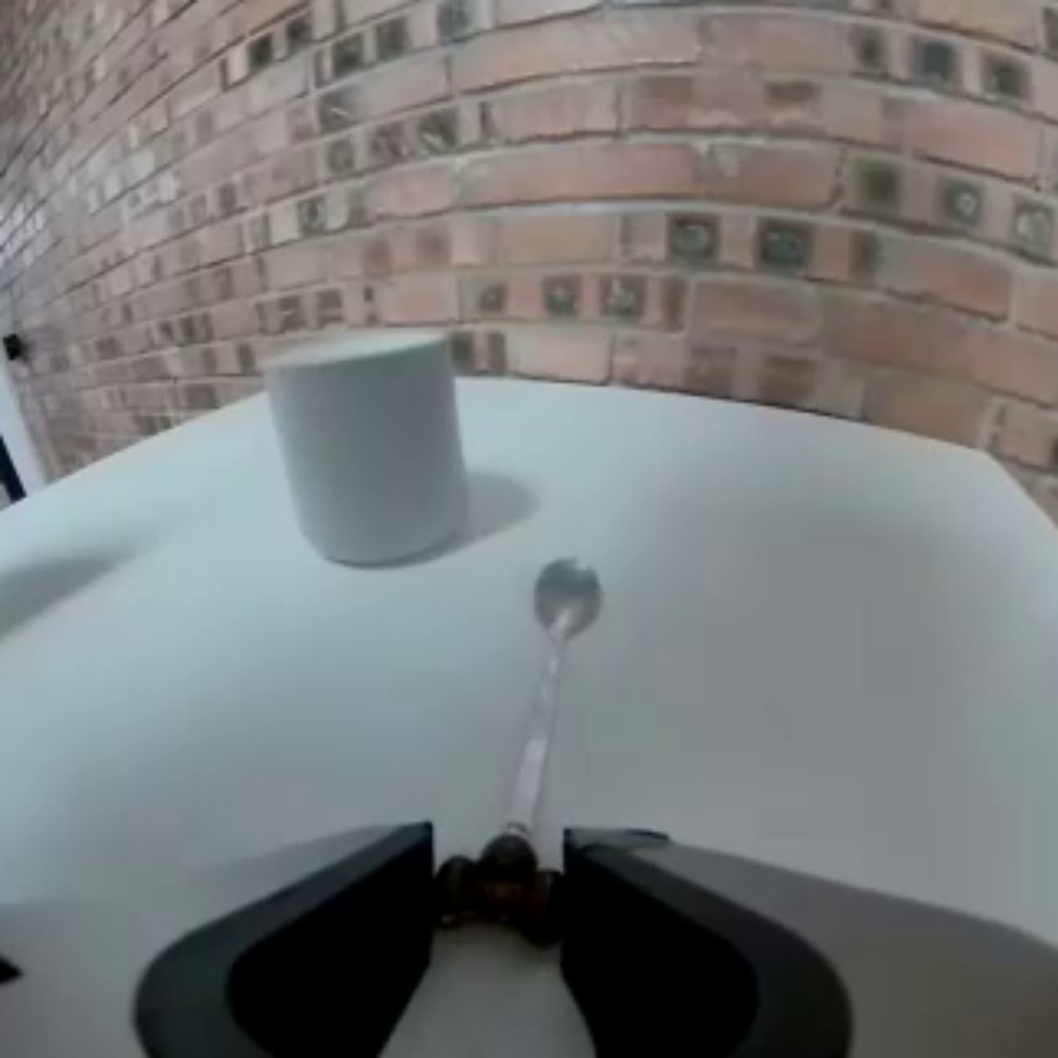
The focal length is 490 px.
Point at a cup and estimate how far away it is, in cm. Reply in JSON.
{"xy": [358, 407], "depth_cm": 18.2}
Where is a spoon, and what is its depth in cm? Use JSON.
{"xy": [565, 597], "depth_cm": 20.4}
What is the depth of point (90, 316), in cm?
85.5
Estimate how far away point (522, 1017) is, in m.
0.09
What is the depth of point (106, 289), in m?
0.78
